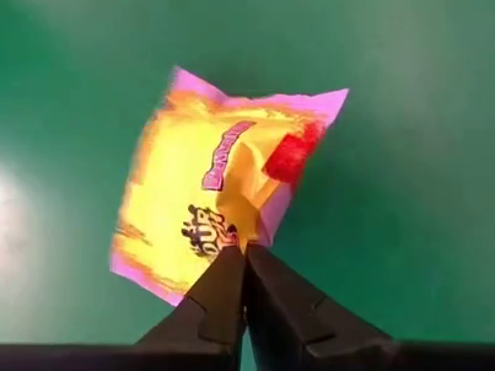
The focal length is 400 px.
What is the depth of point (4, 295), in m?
0.19
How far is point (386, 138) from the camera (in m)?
0.13
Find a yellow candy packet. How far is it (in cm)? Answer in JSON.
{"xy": [219, 181], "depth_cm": 11.0}
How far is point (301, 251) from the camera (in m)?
0.13
